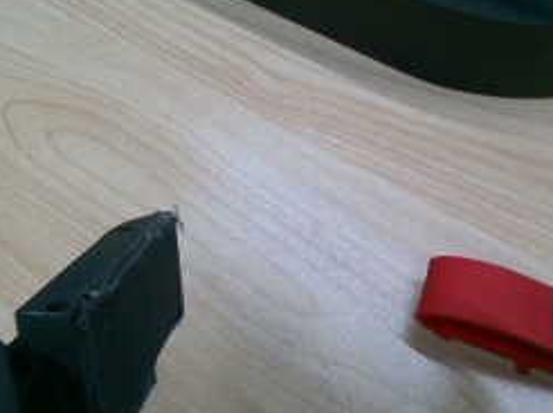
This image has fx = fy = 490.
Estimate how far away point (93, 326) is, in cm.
6.4
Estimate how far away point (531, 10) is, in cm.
19.8
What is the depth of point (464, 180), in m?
0.151
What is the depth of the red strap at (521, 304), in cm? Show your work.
Real size ~ 2.0 cm
Edges: (502, 353), (532, 278)
Apparent size = sqrt((532 - 502)**2 + (353 - 278)**2) = 81 px
Depth = focal length * real size / apparent size = 490 * 2.0 / 81 = 12.1 cm
